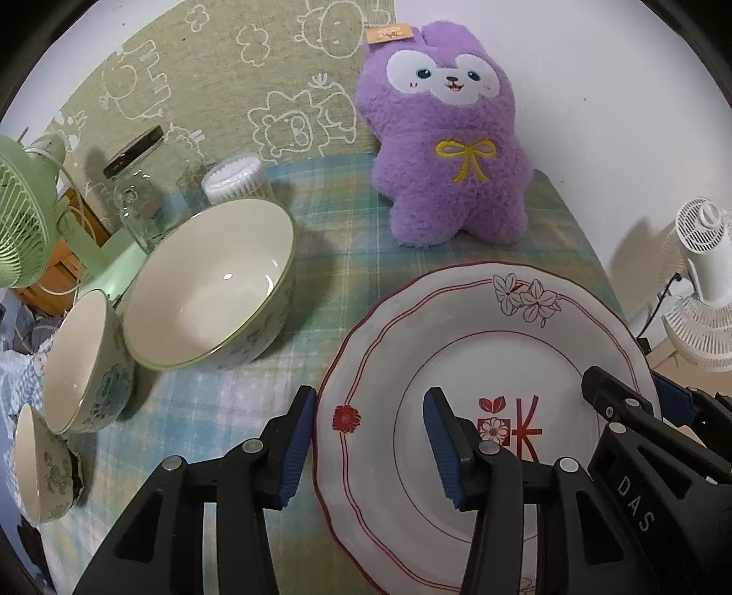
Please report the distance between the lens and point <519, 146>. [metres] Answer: Close to 0.167 m.
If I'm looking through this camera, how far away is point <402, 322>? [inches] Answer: 5.4 in from the camera.
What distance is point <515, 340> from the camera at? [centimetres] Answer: Its depth is about 14.4 cm.
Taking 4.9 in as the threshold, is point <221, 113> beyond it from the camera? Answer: yes
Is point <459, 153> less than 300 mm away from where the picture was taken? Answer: yes
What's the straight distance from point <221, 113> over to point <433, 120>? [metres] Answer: Roughly 0.255 m.
